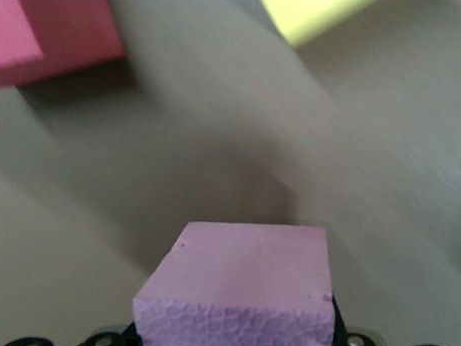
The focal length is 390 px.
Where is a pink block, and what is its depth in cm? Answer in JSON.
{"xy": [235, 314], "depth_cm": 11.0}
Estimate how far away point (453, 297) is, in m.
0.198
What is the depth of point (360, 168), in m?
0.183
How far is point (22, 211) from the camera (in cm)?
20.5
